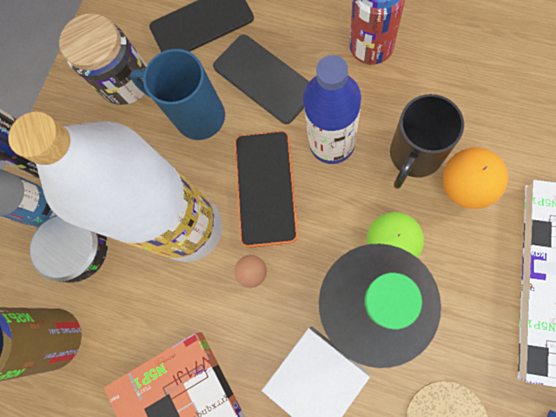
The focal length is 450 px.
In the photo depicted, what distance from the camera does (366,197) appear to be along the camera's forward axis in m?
0.57

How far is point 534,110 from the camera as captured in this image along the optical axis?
1.878 feet

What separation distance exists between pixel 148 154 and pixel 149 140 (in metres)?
0.28

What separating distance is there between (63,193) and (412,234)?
0.35 meters

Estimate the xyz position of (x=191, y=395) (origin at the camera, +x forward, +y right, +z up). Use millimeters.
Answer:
(515, -97, -212)

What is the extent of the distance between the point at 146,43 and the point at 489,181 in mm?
507

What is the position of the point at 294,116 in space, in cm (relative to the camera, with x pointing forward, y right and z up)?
(60.3, 2.2, 12.4)

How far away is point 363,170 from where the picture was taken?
22.88 inches

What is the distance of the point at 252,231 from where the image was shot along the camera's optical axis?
22.51 inches

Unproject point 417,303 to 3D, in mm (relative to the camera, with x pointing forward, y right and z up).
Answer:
(239, 76, -52)

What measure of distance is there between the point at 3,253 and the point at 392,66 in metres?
0.57

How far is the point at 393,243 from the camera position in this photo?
0.49 meters

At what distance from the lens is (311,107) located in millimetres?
462

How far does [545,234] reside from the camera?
0.51 metres

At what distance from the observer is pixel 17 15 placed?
1.62 m

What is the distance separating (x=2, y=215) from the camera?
20.96 inches
